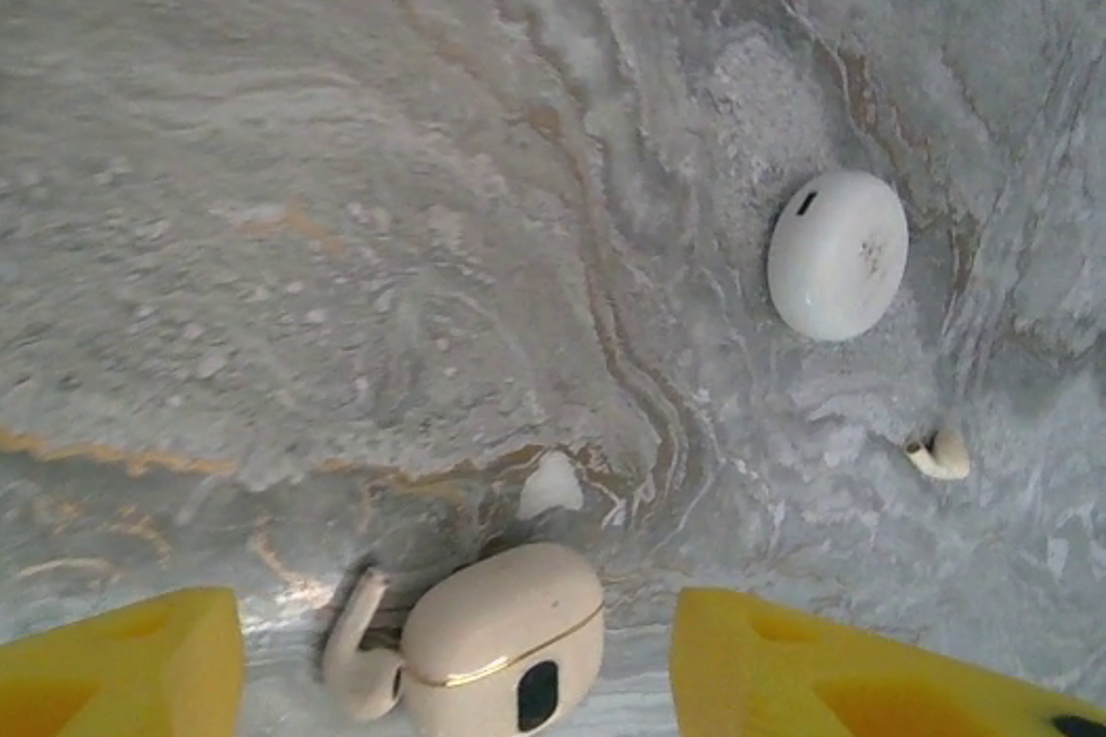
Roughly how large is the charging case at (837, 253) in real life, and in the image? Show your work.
True size ~ 4.8 cm
Endpoints: (817, 339), (858, 172)
Size in the image = sqrt((858 - 817)**2 + (339 - 172)**2) = 172 px
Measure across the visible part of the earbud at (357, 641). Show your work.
True size ~ 2.5 cm
Endpoints: (349, 598), (371, 718)
Size in the image = sqrt((371 - 349)**2 + (718 - 598)**2) = 122 px
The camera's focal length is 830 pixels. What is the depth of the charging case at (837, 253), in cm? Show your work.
Distance = focal length * true size / size in the image = 830 * 4.8 / 172 = 23.2 cm
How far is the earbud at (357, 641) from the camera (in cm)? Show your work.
Distance = focal length * true size / size in the image = 830 * 2.5 / 122 = 17.0 cm
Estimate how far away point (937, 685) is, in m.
0.07
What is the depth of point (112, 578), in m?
0.15
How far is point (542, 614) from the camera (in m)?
0.19
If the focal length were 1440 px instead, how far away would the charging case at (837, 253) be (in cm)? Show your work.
Distance = focal length * true size / size in the image = 1440 * 4.8 / 172 = 40.2 cm
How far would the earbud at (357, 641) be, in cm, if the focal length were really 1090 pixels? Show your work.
Distance = focal length * true size / size in the image = 1090 * 2.5 / 122 = 22.3 cm
